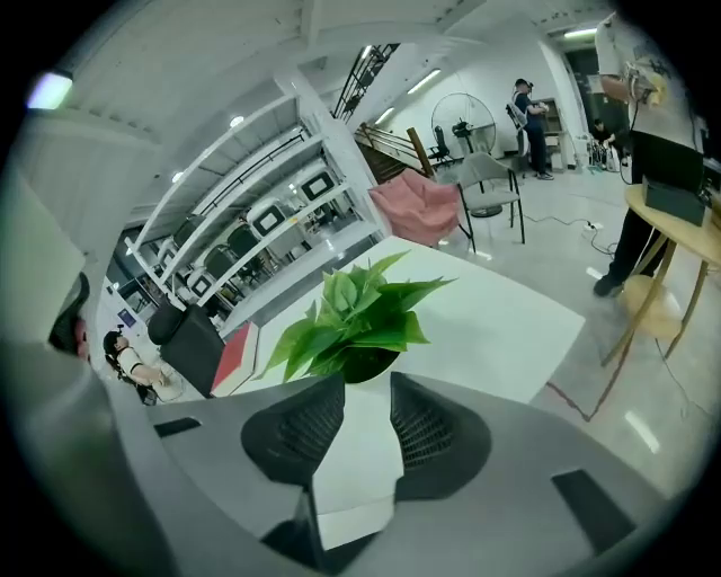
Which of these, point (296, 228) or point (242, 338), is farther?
point (296, 228)

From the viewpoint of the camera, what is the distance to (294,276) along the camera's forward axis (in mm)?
1543

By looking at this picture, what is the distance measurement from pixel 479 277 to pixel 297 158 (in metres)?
1.56

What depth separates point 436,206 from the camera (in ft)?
5.02

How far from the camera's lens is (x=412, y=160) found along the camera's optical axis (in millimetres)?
3820

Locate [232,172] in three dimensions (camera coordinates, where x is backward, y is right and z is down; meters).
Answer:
(-1.297, -1.358, -1.223)

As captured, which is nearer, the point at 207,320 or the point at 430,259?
the point at 430,259

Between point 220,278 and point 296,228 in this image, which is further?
point 296,228

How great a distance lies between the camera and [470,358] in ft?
0.65

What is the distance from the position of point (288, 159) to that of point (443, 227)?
1.36 m

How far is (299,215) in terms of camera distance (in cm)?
119.5

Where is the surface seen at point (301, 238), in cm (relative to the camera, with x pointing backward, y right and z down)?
(-280.9, -108.3, -91.4)

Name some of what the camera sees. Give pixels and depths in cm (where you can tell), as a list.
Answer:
- white pot (358, 434): 18.8 cm
- leaves (354, 316)

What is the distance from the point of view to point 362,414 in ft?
0.68

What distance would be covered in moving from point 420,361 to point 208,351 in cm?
101.4

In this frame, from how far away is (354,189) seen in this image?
5.242ft

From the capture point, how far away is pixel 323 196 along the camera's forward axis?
1184 mm

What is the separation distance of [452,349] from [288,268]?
6.292ft
